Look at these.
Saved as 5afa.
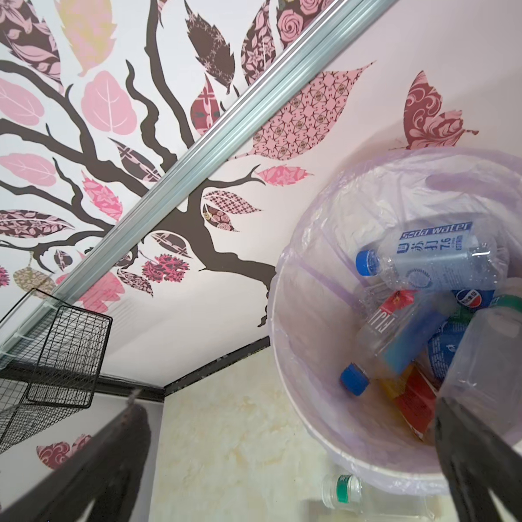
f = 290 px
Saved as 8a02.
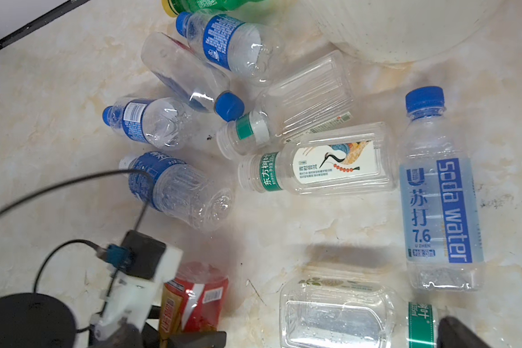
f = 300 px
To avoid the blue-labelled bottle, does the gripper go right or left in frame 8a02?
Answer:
left
